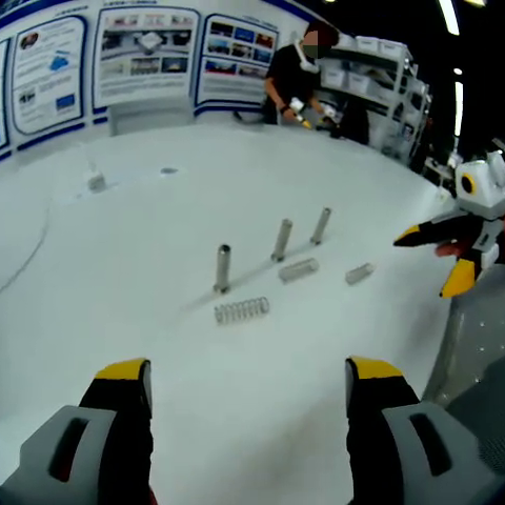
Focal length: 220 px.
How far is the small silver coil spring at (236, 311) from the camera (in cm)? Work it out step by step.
Real size ≈ 5.7 cm
Edge pixels: (214, 316), (268, 305)
Size in pixels = √((268 - 214)² + (316 - 305)²) = 55 px
Depth = focal length · real size / size in pixels = 220 · 5.7 / 55 = 22.8 cm
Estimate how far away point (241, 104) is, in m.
2.106
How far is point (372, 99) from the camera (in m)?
1.463
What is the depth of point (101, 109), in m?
1.311
